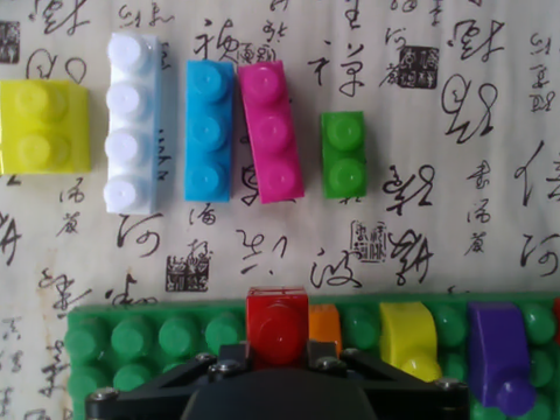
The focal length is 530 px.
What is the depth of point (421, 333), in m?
0.352
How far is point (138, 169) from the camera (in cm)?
36.7
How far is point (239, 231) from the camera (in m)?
0.395
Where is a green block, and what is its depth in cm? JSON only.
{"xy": [344, 128], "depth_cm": 35.8}
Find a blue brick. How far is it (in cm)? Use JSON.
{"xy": [209, 92], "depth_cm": 33.2}
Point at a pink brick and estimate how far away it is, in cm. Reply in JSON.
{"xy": [261, 76], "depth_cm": 33.4}
